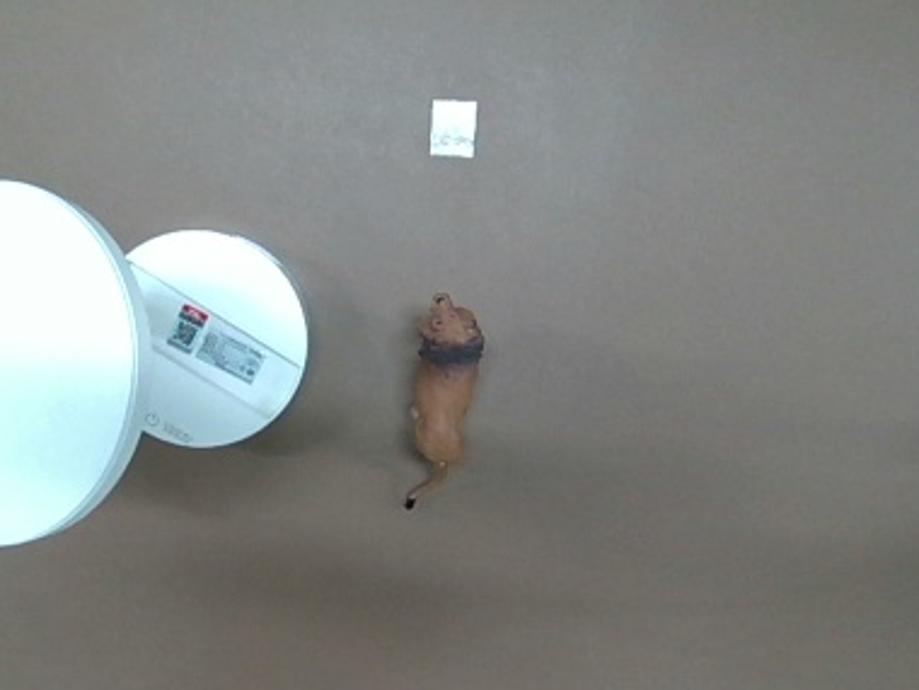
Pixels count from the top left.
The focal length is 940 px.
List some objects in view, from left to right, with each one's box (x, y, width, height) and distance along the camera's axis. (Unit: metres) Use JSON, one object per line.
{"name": "brown animal figurine", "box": [404, 293, 80, 218], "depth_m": 0.470}
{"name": "small white paper", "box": [430, 99, 46, 58], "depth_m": 0.512}

